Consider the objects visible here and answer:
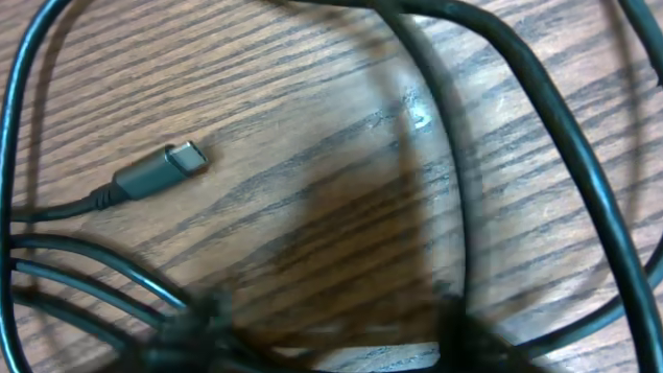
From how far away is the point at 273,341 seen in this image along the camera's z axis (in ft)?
0.359

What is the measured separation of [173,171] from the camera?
4.00 inches

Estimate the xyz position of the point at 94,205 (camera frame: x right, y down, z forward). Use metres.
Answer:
(-0.080, 0.006, 0.114)

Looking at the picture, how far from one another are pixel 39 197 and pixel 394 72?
0.422ft

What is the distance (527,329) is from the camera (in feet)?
0.327

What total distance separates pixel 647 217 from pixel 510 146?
0.043m

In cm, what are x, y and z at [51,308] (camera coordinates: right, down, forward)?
(-9.8, 4.3, 11.8)

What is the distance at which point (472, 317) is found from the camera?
101 mm

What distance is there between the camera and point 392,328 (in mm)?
105

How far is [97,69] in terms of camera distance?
0.114m

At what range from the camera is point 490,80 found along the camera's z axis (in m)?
0.099

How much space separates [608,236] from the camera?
0.212ft

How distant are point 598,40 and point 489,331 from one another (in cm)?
9.0

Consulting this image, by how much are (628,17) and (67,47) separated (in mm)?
174

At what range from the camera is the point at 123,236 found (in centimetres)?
11.5

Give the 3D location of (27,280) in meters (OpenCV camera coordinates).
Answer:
(-0.108, 0.033, 0.120)

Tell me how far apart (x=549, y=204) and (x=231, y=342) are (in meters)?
0.107

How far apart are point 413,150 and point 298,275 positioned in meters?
0.053
